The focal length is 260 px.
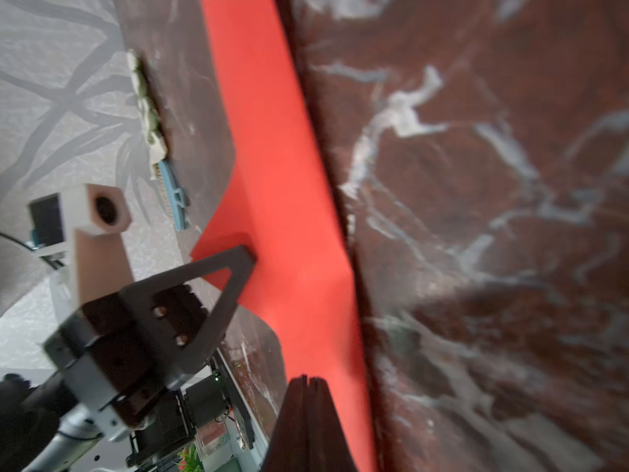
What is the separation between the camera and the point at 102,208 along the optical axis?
0.178 meters

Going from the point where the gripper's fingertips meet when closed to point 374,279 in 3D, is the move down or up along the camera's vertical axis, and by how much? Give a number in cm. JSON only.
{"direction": "up", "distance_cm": 3.7}

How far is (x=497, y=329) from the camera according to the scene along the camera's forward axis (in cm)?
6.2

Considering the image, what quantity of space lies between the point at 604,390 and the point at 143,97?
479 millimetres

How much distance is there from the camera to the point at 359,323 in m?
0.105

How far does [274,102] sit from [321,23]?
0.033m

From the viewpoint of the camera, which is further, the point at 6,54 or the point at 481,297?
the point at 6,54

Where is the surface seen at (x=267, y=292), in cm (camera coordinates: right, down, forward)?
(-3.0, 3.3, 16.6)

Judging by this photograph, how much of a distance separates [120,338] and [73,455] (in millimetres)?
99

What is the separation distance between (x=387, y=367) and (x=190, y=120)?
0.242 m

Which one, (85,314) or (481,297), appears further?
(85,314)

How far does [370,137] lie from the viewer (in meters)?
0.078

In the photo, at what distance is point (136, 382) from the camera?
0.148 m

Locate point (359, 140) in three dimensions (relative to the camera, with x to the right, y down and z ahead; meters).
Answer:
(0.013, -0.027, 0.082)

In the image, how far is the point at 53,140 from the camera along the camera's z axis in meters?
0.492

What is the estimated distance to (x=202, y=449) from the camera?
71.7 cm

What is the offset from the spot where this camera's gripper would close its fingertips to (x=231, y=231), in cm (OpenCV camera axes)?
(-5.2, -5.4, 7.7)

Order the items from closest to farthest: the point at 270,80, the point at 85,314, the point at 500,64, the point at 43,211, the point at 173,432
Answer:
1. the point at 500,64
2. the point at 270,80
3. the point at 85,314
4. the point at 43,211
5. the point at 173,432

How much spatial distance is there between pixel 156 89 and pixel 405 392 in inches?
15.78

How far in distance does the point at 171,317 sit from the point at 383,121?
6.38 inches

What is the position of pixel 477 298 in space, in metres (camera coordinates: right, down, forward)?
(0.039, 0.014, 0.064)

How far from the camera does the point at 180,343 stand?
0.160 meters

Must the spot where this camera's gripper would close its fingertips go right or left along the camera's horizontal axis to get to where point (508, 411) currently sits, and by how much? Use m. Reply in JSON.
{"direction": "right", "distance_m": 0.050}

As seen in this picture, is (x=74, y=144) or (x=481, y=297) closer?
(x=481, y=297)

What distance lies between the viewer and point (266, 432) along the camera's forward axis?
311 millimetres

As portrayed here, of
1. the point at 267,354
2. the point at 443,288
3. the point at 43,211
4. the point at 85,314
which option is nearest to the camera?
the point at 443,288

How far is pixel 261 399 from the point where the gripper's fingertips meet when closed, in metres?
0.237
